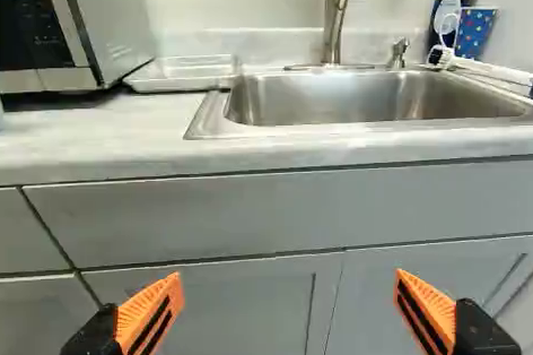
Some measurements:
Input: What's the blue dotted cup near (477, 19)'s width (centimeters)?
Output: Around 7.6 cm across.
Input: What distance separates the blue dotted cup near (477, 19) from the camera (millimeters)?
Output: The depth is 665 mm.
